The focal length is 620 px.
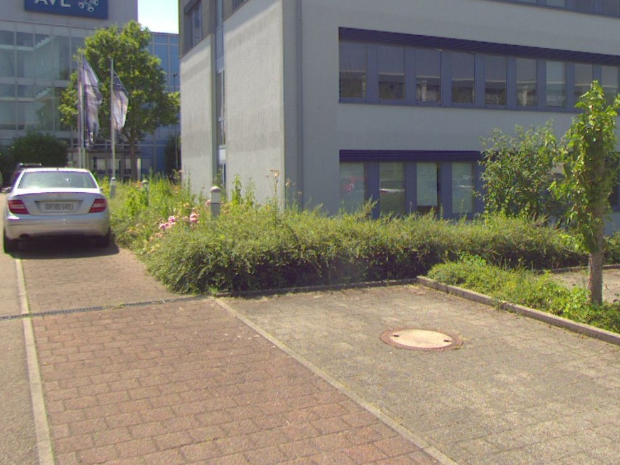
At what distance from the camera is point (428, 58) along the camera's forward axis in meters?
17.8

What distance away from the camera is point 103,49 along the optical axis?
3864 centimetres

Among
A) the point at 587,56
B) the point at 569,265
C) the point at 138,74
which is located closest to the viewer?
the point at 569,265

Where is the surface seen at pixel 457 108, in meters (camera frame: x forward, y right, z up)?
(18.02, 4.36, 3.52)

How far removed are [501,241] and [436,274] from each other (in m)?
1.67

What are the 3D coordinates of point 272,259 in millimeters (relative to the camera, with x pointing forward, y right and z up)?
(7620, -438, -313)

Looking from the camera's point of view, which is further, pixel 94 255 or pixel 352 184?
pixel 352 184

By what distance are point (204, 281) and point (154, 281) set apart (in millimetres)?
908

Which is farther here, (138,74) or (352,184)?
(138,74)

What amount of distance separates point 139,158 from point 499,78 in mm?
31743

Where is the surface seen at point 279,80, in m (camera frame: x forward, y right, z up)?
(16.13, -0.78, 3.84)

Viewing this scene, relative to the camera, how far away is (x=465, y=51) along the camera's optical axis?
18326mm

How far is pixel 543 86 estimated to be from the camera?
63.7 ft

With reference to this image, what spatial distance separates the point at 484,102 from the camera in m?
18.5

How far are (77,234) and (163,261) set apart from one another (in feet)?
12.1

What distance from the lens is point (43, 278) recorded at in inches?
332

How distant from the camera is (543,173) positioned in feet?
38.7

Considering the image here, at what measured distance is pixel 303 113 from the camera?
1604cm

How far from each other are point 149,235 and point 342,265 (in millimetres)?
4008

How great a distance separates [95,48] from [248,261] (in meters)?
35.4

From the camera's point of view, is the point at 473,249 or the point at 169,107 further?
the point at 169,107

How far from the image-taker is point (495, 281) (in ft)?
23.8

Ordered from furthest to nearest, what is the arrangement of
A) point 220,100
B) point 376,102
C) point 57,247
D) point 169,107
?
point 169,107 → point 220,100 → point 376,102 → point 57,247
